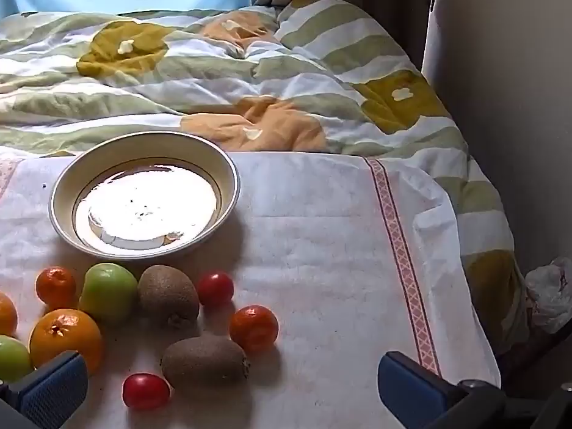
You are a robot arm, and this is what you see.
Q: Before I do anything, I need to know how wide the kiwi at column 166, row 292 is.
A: 48 mm
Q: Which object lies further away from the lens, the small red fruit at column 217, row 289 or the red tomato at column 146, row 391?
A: the small red fruit
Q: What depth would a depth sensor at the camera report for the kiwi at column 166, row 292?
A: 367 mm
